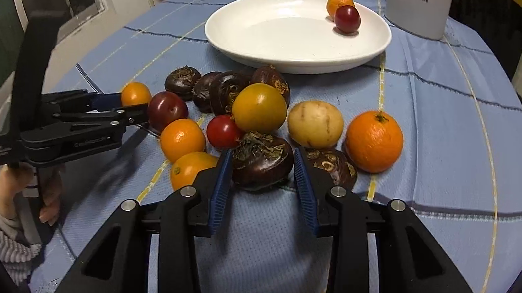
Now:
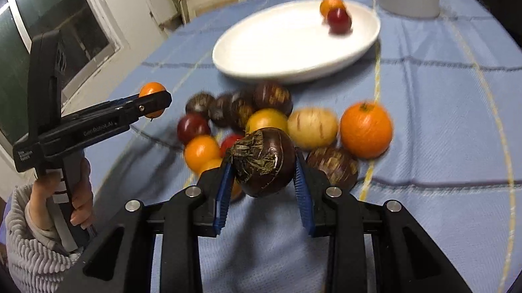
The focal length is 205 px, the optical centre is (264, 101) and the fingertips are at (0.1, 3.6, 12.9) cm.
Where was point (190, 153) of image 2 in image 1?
[168, 138]
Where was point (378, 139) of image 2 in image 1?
[389, 154]
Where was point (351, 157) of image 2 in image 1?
[349, 162]
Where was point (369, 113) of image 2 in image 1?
[384, 125]
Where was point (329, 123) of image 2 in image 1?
[337, 119]
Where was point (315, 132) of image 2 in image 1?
[321, 125]
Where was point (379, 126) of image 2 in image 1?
[393, 140]
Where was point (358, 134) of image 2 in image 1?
[369, 144]
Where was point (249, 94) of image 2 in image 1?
[243, 79]
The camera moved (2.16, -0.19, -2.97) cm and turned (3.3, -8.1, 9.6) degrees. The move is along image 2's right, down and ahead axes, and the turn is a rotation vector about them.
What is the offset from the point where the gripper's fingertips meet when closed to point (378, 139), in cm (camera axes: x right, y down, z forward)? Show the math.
Match in image 1: (389, 154)
Lens distortion: too large to triangulate
Depth by eye ≈ 13.0 cm
Right of the camera ≈ 8.2 cm
Down from the camera ≈ 2.7 cm
Offset = (right, down, depth) − fingertips = (8.2, 2.7, 13.0) − (0.1, 3.6, 12.9) = (8.1, -0.9, 0.1) cm
Between the fingers? no
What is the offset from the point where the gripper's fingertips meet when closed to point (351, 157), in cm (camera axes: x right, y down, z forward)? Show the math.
Match in image 1: (349, 162)
Lens distortion: too large to triangulate
Depth by eye ≈ 13.8 cm
Right of the camera ≈ 6.4 cm
Down from the camera ≈ 4.1 cm
Offset = (right, down, depth) − fingertips = (6.4, 4.1, 13.8) − (0.1, 3.6, 12.9) = (6.3, 0.5, 0.9) cm
Between the fingers? no
